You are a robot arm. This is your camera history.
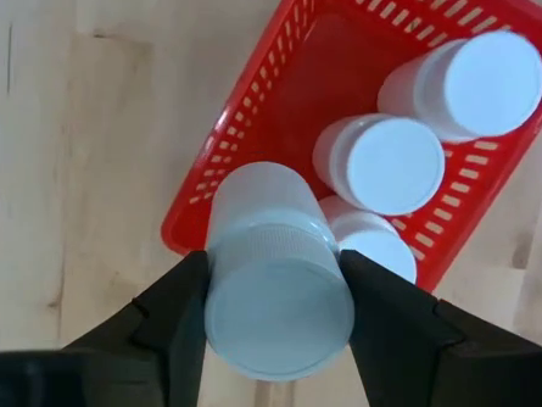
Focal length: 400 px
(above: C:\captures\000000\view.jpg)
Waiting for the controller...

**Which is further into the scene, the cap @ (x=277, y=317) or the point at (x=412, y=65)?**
That would be the point at (x=412, y=65).

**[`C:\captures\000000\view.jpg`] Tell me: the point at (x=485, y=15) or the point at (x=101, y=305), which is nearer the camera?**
I'd say the point at (x=485, y=15).

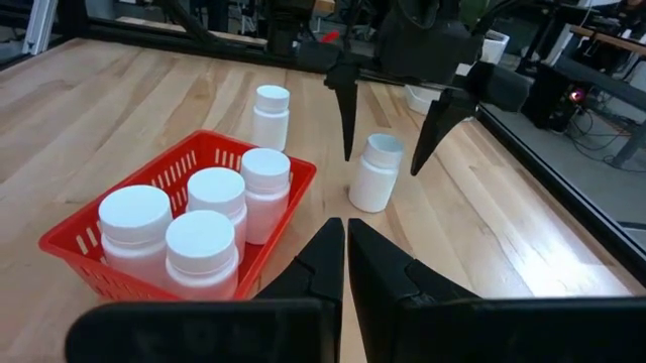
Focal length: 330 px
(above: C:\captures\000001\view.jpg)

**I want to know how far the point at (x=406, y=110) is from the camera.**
It's 0.570 meters away.

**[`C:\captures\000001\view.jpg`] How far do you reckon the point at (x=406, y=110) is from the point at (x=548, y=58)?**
The distance is about 3.739 meters.

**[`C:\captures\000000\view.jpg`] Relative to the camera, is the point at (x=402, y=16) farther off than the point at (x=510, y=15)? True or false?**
True.

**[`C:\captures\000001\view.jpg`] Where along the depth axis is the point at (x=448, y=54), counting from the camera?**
Its depth is about 0.227 meters.

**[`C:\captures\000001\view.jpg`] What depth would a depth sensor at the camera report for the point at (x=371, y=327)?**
0.079 meters or so.

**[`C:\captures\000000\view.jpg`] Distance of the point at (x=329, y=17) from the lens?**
0.204 meters or so.

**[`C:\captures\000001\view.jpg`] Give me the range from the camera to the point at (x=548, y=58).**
3.370 meters.

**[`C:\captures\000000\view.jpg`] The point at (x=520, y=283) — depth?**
About 0.234 meters from the camera.

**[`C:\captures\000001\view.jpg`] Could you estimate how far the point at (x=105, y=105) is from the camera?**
Depth: 0.409 meters.

